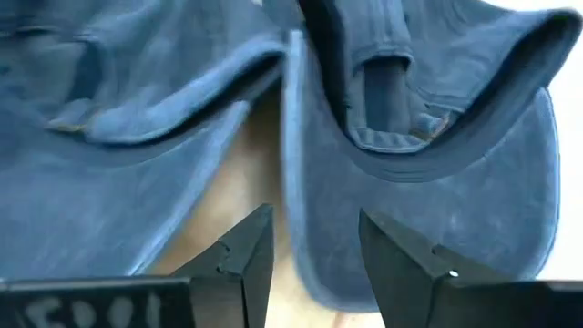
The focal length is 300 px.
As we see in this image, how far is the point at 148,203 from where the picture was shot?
0.131 meters

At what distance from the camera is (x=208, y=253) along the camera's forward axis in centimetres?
6.8

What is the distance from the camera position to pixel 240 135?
0.181 metres

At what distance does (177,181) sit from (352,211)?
0.299ft

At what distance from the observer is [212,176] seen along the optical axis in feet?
0.431

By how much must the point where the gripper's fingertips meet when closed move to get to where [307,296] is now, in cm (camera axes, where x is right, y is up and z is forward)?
(-0.3, -5.4, 5.6)

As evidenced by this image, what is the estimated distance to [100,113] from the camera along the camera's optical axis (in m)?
0.148

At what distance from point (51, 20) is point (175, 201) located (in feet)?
0.422

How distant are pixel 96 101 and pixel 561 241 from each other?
0.315 m

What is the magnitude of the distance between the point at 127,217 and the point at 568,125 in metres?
0.326

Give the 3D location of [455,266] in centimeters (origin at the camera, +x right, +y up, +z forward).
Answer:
(3.5, -2.2, 6.4)

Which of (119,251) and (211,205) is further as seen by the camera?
(211,205)

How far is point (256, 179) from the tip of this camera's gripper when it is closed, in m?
0.075

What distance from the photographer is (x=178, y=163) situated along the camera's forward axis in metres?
0.134

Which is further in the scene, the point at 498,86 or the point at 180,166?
the point at 498,86

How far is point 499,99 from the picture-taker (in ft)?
0.613

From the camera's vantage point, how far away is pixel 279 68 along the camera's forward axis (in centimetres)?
13.4

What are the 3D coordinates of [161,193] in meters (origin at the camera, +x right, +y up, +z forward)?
(-0.059, -0.012, 0.131)

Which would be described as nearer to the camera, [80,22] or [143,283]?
[143,283]

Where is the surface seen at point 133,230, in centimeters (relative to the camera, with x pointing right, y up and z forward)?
(-7.0, -2.8, 12.8)

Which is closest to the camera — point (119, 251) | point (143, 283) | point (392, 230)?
point (143, 283)

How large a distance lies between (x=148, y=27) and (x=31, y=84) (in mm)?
65

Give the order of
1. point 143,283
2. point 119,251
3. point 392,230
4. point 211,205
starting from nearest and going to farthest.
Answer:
point 143,283, point 392,230, point 119,251, point 211,205

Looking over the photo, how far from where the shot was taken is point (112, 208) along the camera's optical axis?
13.4cm

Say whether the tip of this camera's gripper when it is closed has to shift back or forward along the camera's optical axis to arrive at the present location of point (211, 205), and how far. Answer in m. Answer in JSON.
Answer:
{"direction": "forward", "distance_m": 0.057}

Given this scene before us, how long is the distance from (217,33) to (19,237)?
0.144m

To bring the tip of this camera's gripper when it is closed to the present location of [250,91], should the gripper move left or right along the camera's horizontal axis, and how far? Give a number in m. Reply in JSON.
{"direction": "left", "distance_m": 0.030}
